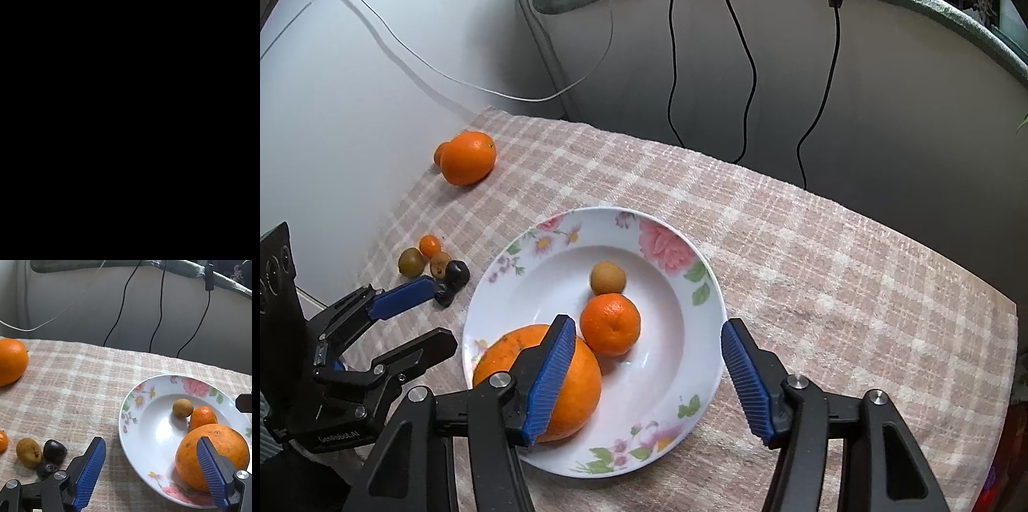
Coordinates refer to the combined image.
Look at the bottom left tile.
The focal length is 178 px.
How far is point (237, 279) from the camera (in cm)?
88.3
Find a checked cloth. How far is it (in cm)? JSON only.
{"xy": [74, 381], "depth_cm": 23.3}
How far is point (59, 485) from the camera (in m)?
0.07
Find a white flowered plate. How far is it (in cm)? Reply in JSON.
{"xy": [149, 383], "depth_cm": 22.3}
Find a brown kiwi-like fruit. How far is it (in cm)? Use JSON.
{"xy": [183, 408], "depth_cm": 21.9}
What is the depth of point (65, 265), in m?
0.30
